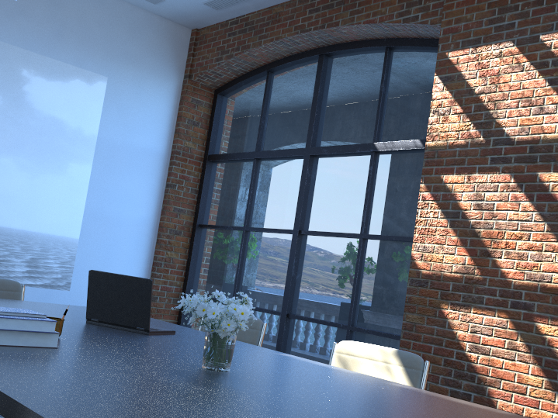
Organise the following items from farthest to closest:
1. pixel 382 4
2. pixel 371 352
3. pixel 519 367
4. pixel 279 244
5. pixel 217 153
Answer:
pixel 217 153
pixel 279 244
pixel 382 4
pixel 519 367
pixel 371 352

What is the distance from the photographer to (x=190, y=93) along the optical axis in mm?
8164

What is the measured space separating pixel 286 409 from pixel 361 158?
466cm

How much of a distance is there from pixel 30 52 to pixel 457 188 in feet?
14.9

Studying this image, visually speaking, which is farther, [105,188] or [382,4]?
[105,188]

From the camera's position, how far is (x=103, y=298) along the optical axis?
356cm

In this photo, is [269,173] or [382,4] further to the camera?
[269,173]

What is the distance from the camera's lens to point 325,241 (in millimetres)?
6625

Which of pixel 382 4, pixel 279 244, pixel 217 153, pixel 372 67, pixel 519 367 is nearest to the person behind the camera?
pixel 519 367

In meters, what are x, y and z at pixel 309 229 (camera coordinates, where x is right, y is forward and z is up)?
(0.30, 6.83, -0.21)

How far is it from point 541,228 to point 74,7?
5.31 m

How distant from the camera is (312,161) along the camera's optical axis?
695 cm

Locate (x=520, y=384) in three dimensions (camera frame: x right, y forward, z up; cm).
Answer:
(155, 439, -113)

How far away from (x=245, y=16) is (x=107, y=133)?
6.49 ft

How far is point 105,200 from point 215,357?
5343mm

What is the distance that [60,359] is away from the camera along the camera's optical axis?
90.4 inches

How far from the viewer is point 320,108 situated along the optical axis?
23.0ft

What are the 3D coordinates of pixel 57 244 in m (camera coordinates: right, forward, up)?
(-2.32, 7.24, -0.37)

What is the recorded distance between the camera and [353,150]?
6.47m

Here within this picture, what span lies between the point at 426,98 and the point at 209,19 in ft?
9.88

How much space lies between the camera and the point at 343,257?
6.41m

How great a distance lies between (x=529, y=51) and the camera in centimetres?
478

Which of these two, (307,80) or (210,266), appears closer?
(307,80)
